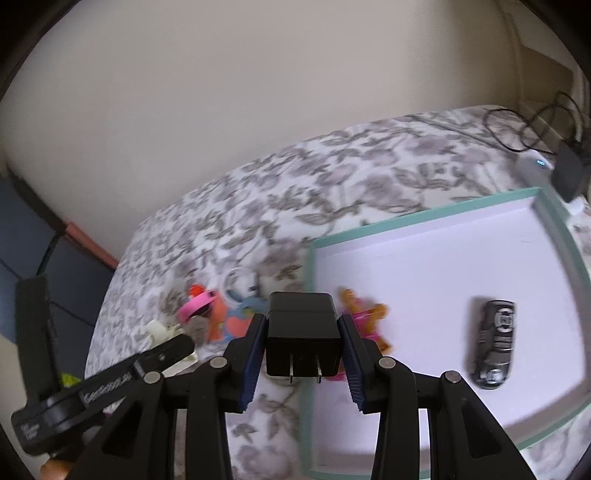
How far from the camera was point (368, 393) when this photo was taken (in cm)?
6.4

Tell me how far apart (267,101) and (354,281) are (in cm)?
41.4

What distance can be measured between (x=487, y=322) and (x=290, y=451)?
20.7 centimetres

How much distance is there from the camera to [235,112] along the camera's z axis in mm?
420

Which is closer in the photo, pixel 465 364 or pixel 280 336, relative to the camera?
pixel 280 336

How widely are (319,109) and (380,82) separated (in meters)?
0.140

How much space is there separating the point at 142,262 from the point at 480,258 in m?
0.742

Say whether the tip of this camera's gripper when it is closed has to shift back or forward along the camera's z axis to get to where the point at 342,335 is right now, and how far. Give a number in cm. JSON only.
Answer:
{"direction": "back", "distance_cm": 3.0}

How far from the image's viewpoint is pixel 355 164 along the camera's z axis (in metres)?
0.327

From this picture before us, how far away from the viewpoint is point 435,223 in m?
0.203

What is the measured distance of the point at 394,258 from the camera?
21.8 cm

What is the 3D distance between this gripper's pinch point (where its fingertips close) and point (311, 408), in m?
0.095

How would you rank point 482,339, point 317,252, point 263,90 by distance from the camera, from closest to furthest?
point 482,339
point 317,252
point 263,90

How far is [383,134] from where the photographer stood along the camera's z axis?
0.339 m

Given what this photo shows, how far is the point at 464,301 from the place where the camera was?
16.2 cm

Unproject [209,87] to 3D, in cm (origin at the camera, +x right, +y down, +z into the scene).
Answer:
(-20.1, -38.5, 36.7)

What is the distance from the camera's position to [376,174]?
0.295 metres

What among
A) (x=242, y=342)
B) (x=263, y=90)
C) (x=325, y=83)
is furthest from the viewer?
(x=263, y=90)

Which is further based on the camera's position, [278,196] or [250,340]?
[278,196]

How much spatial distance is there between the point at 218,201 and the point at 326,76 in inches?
14.08

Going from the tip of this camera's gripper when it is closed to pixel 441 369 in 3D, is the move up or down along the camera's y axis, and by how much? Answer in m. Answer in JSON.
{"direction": "down", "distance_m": 0.053}

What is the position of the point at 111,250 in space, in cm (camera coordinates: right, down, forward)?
(-131.6, -7.2, 118.9)

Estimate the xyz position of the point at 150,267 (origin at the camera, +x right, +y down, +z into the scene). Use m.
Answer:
(-0.387, 0.018, 0.499)

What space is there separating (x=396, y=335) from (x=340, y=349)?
0.106 metres

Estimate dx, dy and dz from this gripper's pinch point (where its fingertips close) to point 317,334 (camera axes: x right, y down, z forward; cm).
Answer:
(0.7, -0.2, -2.8)

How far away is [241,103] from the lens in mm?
402

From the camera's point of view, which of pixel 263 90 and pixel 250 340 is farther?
pixel 263 90
